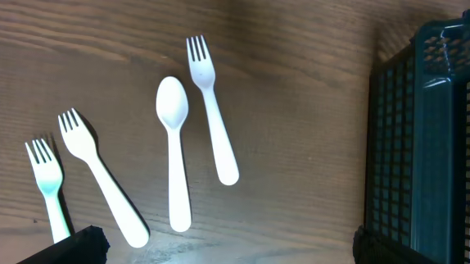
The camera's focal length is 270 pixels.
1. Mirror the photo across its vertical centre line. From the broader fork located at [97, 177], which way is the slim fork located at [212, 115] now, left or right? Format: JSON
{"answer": "left"}
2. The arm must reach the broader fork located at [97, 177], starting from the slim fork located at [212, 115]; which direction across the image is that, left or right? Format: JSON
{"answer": "left"}
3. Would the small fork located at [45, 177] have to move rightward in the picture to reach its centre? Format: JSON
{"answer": "yes"}
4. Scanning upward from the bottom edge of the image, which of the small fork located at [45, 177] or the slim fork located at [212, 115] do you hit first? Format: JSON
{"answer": "the small fork"}
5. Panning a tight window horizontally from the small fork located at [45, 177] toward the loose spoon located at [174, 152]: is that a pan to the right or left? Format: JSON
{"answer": "right"}
